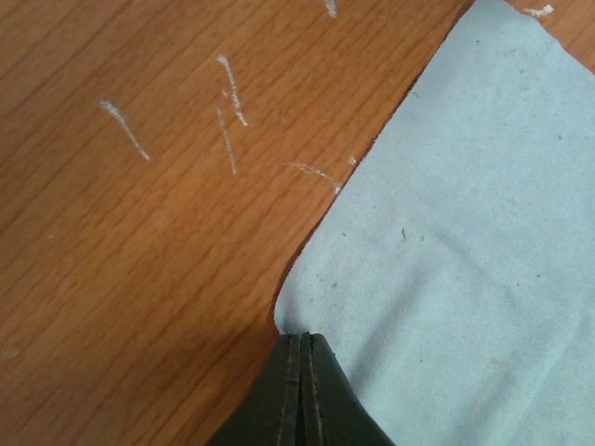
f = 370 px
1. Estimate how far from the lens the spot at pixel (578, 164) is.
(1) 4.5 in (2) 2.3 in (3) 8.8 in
(1) 4.5 in
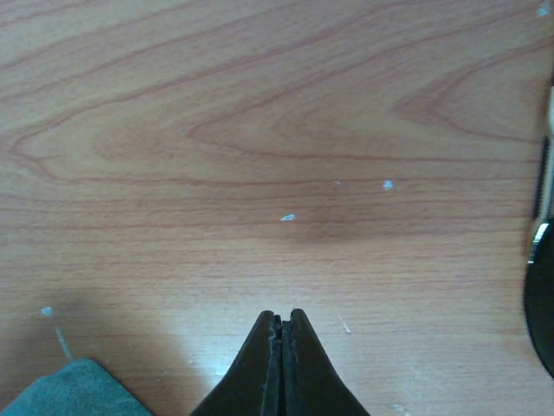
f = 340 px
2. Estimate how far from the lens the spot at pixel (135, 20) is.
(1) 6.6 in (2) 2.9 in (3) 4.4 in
(3) 4.4 in
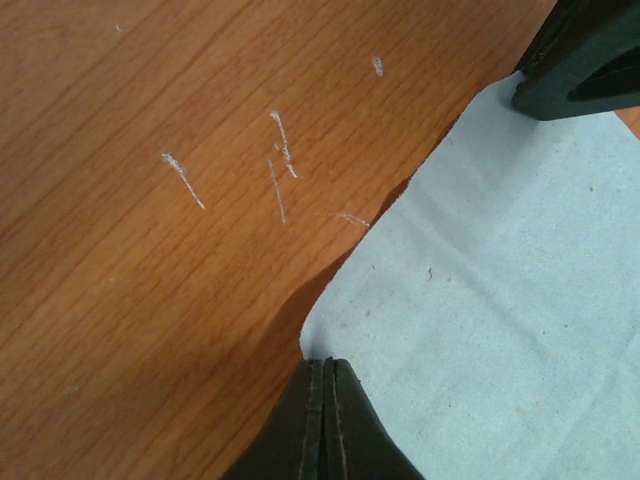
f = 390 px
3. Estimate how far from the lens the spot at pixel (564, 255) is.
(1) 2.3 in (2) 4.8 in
(2) 4.8 in
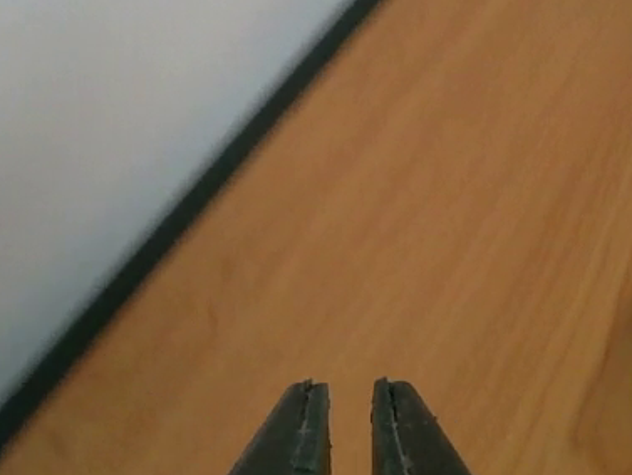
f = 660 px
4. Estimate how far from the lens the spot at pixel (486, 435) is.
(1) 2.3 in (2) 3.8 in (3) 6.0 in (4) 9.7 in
(4) 9.7 in
